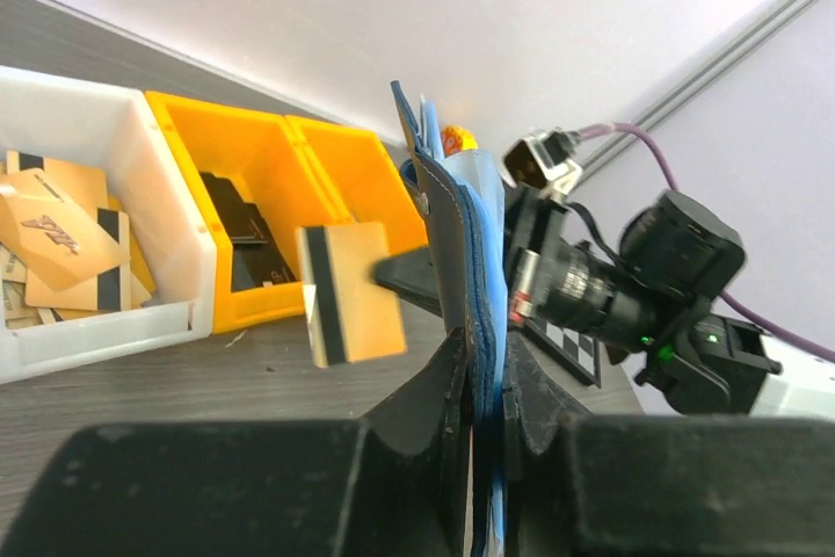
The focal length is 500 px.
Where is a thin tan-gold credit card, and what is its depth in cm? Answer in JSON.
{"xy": [356, 333], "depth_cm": 29.6}
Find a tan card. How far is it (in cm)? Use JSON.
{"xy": [52, 234], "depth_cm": 32.7}
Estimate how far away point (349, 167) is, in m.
0.554
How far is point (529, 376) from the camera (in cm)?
10.5
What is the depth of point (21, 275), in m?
0.305
